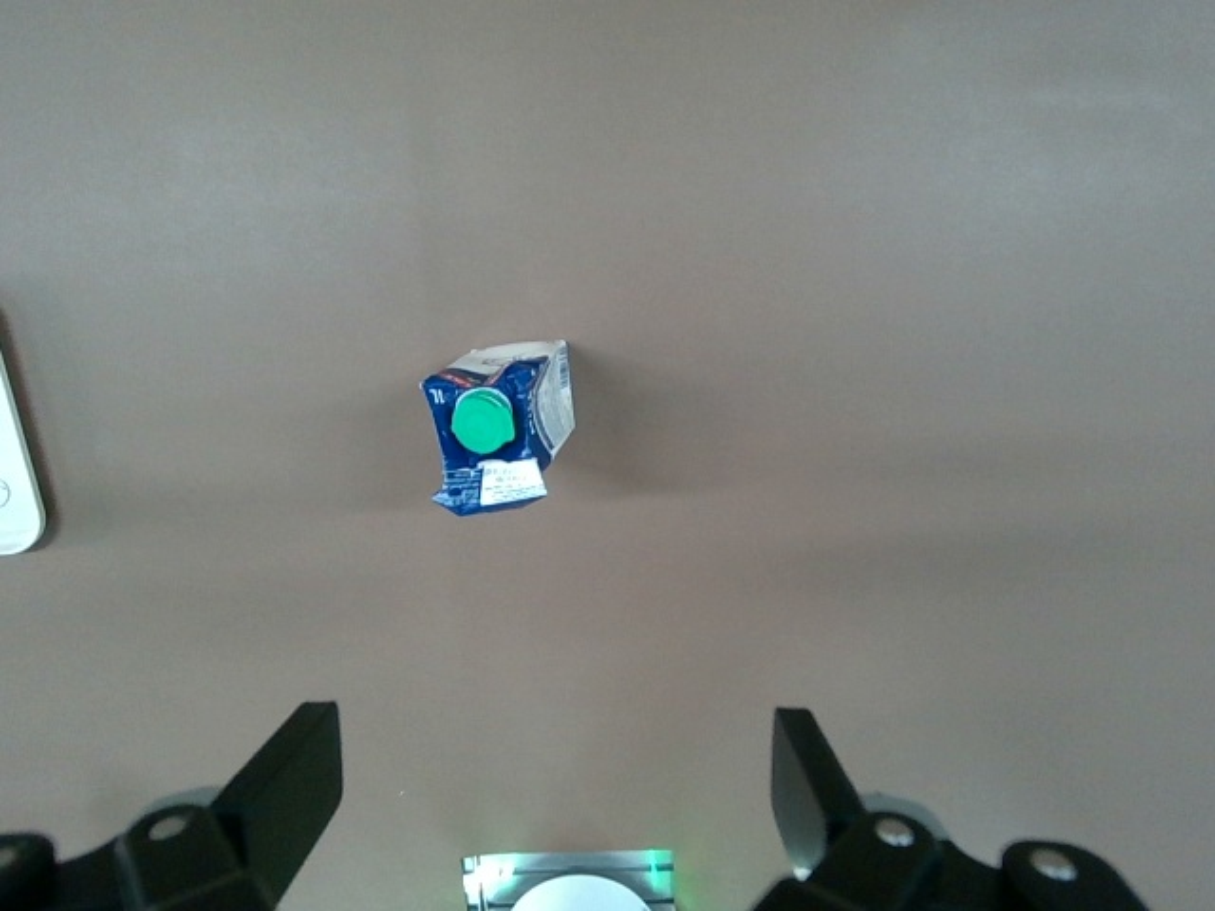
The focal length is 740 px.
What's the actual width across the green cap at column 483, row 422? (in centimetres) No need to be exact. -> 3
For this image, determine the depth of the green cap at column 483, row 422. (in centimetres) No need to be exact. -> 39
